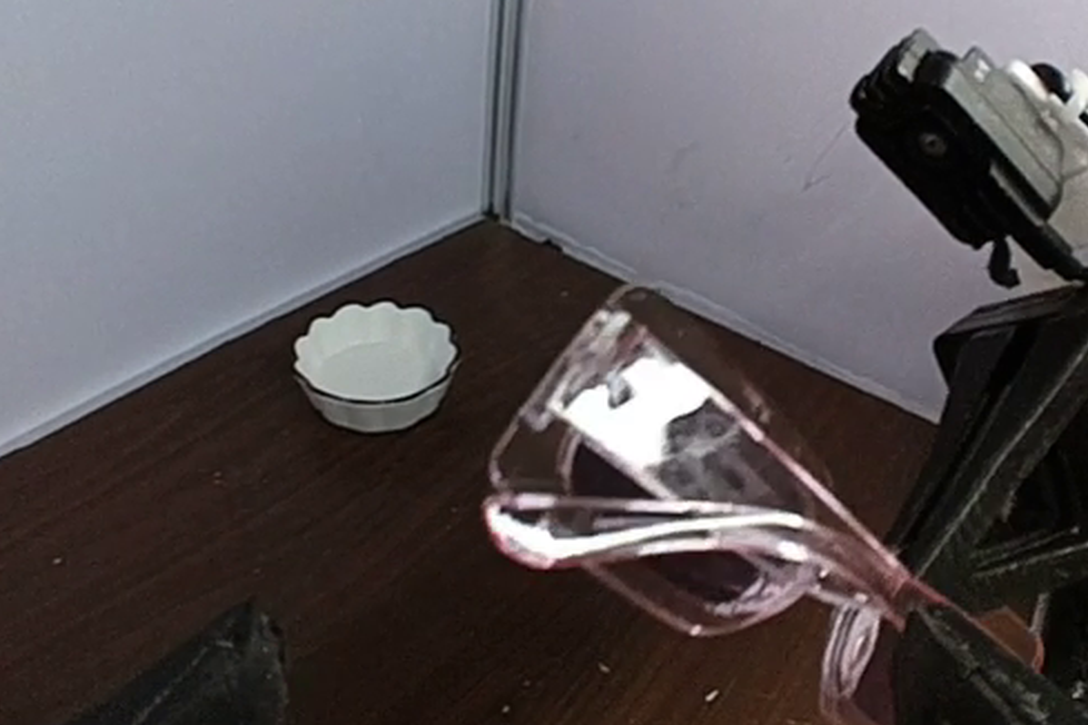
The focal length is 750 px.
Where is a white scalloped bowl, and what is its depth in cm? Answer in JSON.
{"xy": [377, 363], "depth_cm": 63.6}
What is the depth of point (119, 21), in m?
0.491
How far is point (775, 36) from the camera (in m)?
0.682
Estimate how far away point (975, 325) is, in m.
0.195
